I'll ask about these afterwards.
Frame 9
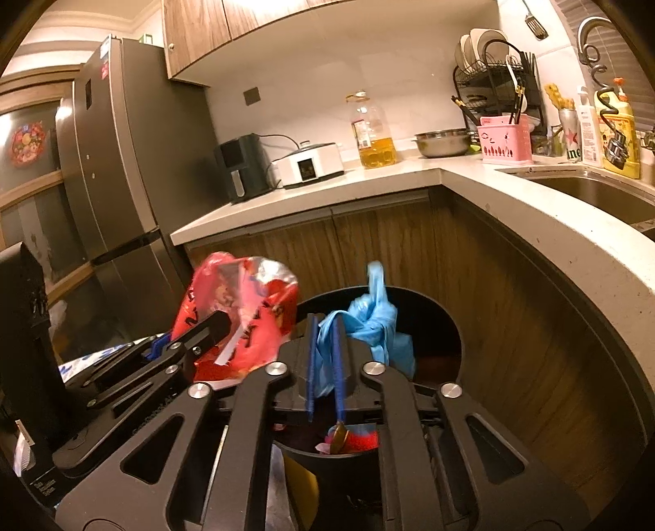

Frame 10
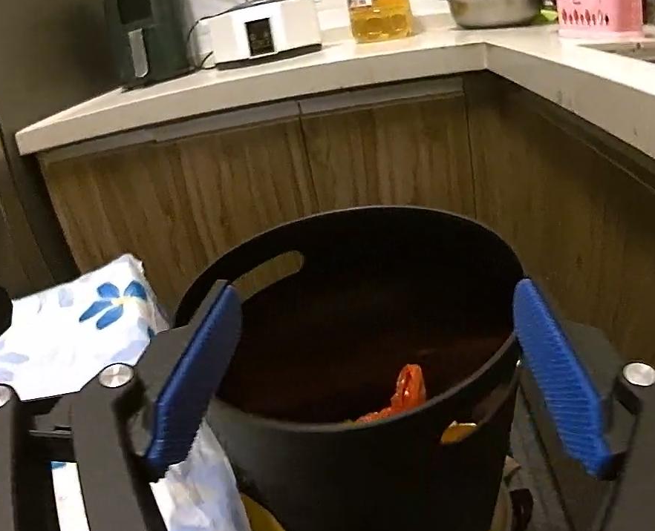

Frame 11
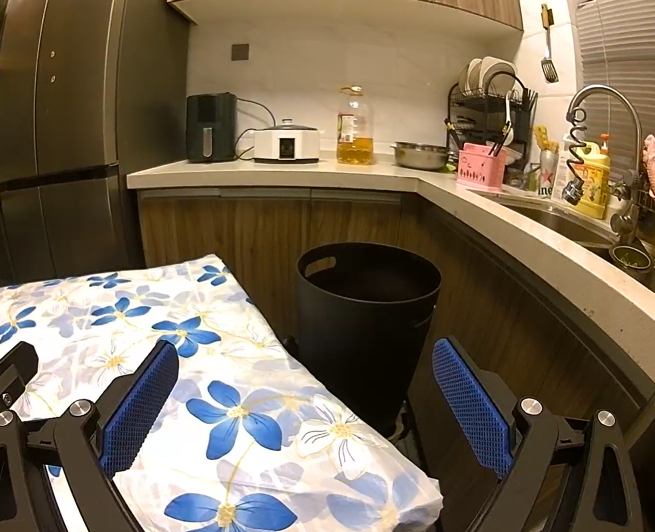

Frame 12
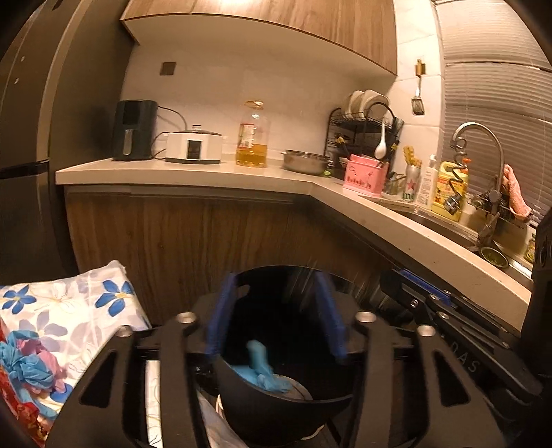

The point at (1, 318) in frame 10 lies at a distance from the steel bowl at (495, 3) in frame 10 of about 1101 mm.
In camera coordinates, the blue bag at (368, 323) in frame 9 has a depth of 134 mm.
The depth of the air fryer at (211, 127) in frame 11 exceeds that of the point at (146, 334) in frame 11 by 741 mm.
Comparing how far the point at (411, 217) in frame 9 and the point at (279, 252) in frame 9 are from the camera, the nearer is the point at (411, 217) in frame 9.
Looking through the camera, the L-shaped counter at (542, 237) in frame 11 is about 394 mm away.
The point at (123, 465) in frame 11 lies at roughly 62 mm from the camera.
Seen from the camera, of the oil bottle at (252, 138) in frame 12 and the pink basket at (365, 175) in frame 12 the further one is the oil bottle.
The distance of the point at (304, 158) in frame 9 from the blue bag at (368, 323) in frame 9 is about 873 mm.
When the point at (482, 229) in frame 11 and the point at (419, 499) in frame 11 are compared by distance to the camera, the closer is the point at (419, 499) in frame 11.
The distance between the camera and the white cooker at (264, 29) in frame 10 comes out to 880 mm.
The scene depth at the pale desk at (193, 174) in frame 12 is 625 mm.
